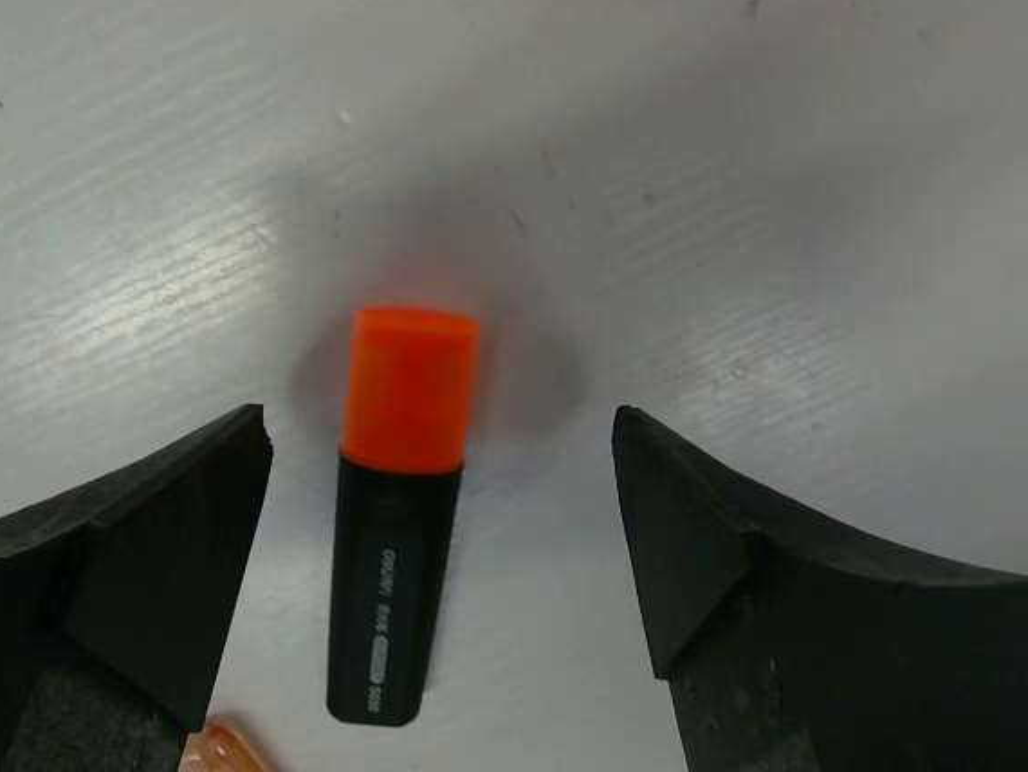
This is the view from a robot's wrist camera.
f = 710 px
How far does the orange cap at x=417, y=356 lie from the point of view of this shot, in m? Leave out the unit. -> 0.145
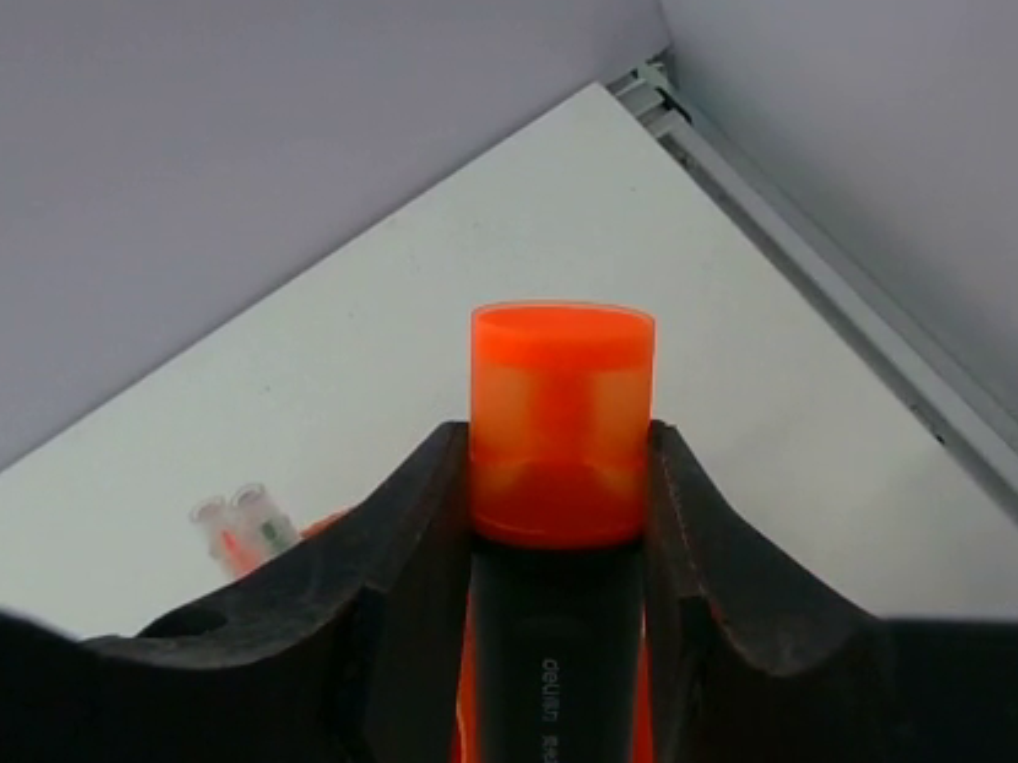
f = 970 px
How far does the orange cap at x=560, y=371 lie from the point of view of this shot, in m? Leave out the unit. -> 0.125
